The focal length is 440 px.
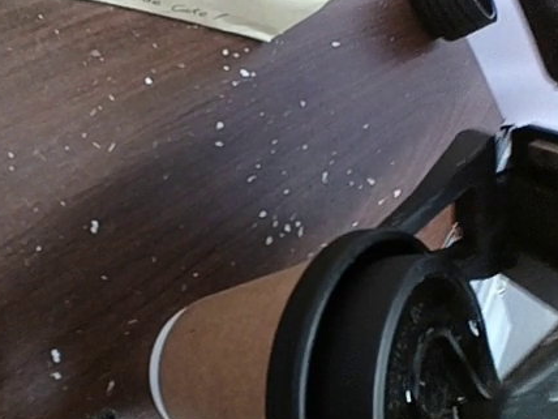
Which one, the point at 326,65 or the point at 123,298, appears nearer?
the point at 123,298

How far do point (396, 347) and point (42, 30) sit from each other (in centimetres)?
17.6

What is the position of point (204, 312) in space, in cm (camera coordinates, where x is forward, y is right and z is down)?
(13.6, -2.4, 3.3)

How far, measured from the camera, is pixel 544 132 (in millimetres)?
159

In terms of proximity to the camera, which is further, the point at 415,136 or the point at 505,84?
the point at 505,84

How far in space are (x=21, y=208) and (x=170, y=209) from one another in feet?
0.21

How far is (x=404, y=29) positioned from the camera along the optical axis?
0.40 meters

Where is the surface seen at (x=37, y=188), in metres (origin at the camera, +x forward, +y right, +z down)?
(0.144, -0.088, -0.008)

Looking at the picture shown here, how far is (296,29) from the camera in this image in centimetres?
27.5

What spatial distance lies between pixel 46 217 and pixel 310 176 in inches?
5.83

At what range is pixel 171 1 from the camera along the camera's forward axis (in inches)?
7.29

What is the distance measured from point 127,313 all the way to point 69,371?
0.104ft

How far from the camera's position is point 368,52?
33.4 centimetres

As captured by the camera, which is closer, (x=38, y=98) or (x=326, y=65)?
(x=38, y=98)

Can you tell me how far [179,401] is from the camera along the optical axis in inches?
4.79

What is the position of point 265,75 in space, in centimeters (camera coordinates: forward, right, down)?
(24.2, -0.8, -7.6)

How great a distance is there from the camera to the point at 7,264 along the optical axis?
0.427 feet

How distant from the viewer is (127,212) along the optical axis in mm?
167

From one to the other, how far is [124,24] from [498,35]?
0.57m

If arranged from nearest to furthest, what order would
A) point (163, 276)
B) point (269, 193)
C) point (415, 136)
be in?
point (163, 276)
point (269, 193)
point (415, 136)

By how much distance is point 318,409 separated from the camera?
8.4 centimetres

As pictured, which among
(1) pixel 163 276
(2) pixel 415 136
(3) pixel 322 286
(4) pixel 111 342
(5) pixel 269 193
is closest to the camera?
(3) pixel 322 286

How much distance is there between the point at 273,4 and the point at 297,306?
0.16 m
